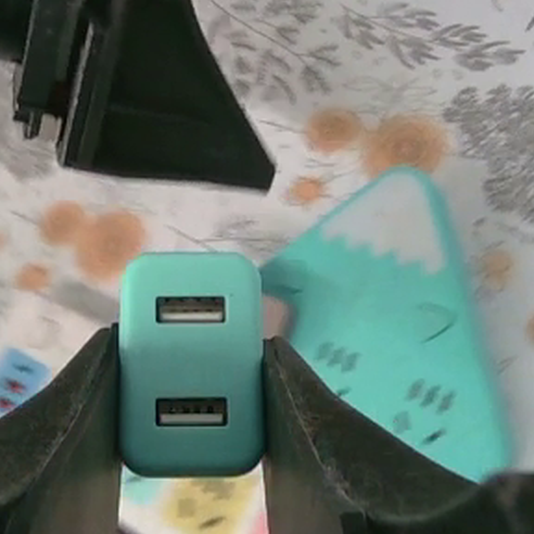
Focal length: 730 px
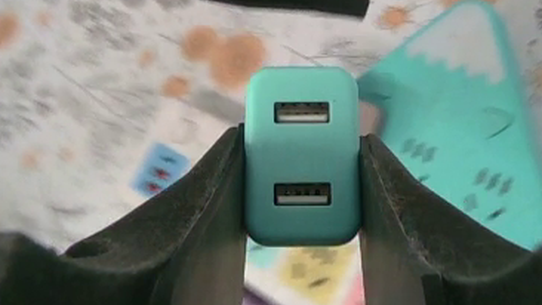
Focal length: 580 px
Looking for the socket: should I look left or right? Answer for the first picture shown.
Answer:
right
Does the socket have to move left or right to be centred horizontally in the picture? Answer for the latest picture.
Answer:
left
